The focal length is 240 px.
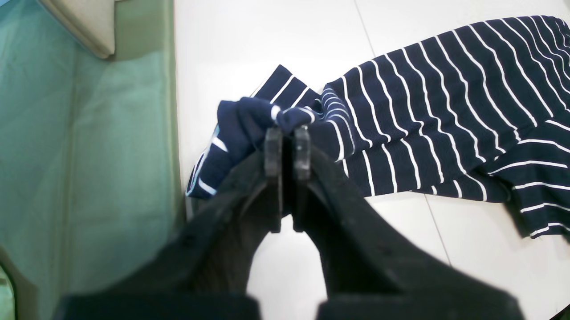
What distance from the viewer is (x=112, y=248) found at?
0.279 metres

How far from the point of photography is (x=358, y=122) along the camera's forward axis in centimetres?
31.7

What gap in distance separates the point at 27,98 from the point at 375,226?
1.613 feet

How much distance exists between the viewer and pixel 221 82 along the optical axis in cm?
34.3

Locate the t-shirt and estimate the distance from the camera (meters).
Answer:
(445, 111), 0.329 meters

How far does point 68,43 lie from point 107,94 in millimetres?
115

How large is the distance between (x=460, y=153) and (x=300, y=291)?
26.2 cm

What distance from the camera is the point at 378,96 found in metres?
0.329

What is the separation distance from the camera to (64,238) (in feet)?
0.939

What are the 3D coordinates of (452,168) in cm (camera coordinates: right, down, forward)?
(20.4, 0.8, 30.3)

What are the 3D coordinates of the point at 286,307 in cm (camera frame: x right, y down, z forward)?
(-0.4, 16.7, 27.6)

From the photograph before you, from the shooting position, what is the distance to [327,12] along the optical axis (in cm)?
37.1

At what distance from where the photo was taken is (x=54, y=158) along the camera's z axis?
31.3 cm

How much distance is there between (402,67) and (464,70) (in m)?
0.086

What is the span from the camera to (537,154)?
30.9 cm
